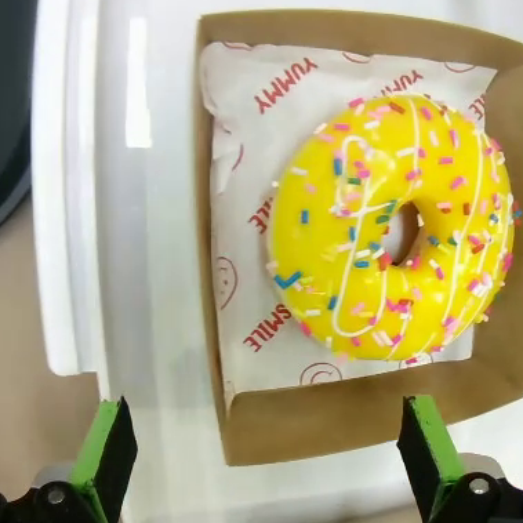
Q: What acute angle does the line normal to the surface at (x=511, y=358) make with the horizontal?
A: 26 deg
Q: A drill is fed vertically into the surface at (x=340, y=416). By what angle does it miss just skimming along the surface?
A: 24 deg
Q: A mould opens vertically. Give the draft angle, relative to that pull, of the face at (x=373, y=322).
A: 80 deg
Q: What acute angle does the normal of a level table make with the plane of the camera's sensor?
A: 72 deg
